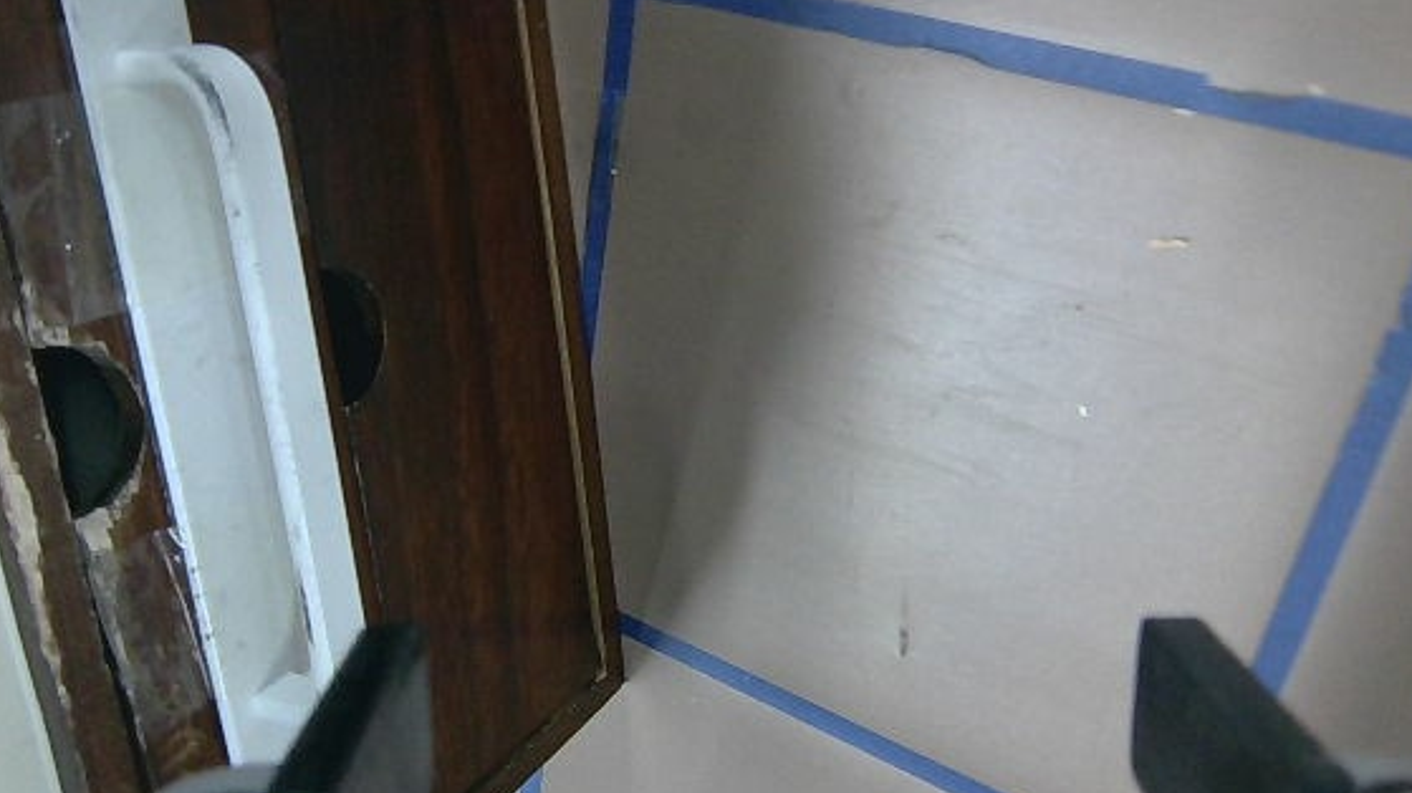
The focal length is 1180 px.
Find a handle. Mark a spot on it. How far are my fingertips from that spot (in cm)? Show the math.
Where the fingertips would meet: pixel (776, 644), depth ≈ 15.9 cm
Handle: pixel (180, 114), depth ≈ 25.1 cm
Forward = object depth − fingertip depth = 25.1 − 15.9 = 9.2 cm
Right of the fingertips ≈ -12.0 cm
Down from the fingertips ≈ -9.0 cm
Straight-line distance = √(forward² + right² + down²) = √(9.2² + (-12.0)² + (-9.0)²) = 17.6 cm
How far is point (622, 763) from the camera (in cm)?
47.0
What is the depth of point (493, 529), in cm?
37.7
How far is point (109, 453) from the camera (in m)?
0.262
